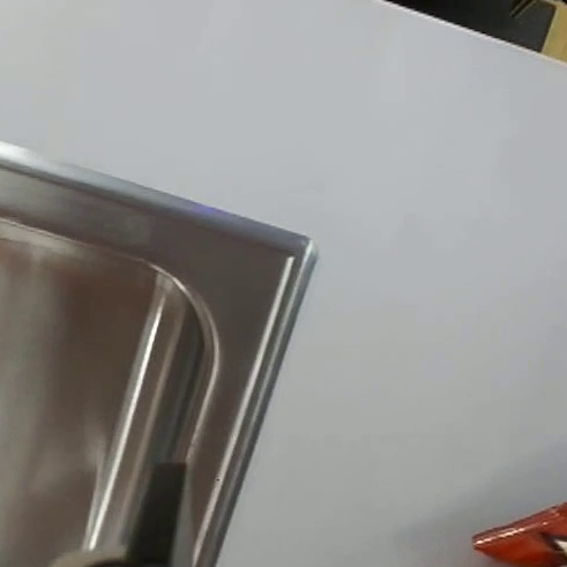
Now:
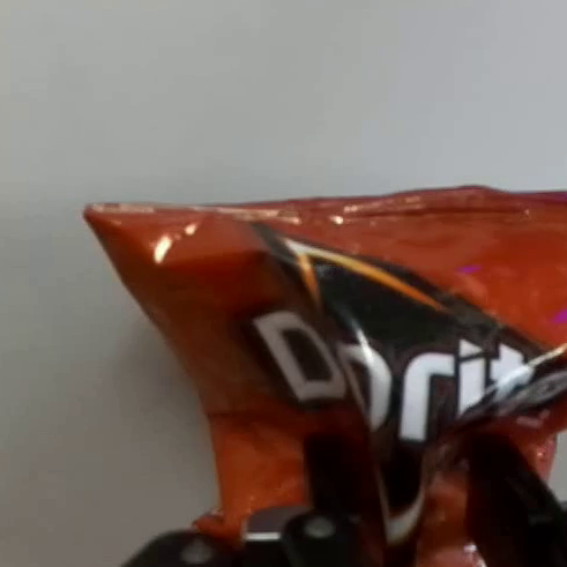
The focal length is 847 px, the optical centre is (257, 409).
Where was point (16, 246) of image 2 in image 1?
[425, 536]
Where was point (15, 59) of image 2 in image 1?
[405, 466]
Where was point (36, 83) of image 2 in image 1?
[416, 472]
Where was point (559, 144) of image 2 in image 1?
out of view
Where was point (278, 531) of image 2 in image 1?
on the gripper
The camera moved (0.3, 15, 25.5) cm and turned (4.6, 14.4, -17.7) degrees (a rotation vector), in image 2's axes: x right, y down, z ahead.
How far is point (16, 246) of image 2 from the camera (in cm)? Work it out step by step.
Same point in image 1: (425, 536)
Lens distortion: small
With the camera's turn undone = (425, 536) rotated by (-4.6, -14.4, 17.7) degrees = (157, 617)
Parallax in y = 617 - 246 = 371 px
Pixels from centre = 617 - 409 = 208 px
Depth = (focal length · move down - pixels from centre · move ahead) / parallax = (847 · 15 - 208 · 25.5) / 371 = (12705 - 5304) / 371 = 7401 / 371 = 19.9 cm
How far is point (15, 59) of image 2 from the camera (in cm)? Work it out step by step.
Same point in image 1: (405, 466)
Lens distortion: small
With the camera's turn undone = (405, 466) rotated by (-4.6, -14.4, 17.7) degrees = (159, 543)
Parallax in y = 543 - 59 = 484 px
Pixels from centre = 543 - 409 = 134 px
Depth = (focal length · move down - pixels from centre · move ahead) / parallax = (847 · 15 - 134 · 25.5) / 484 = (12705 - 3417) / 484 = 9288 / 484 = 19.2 cm
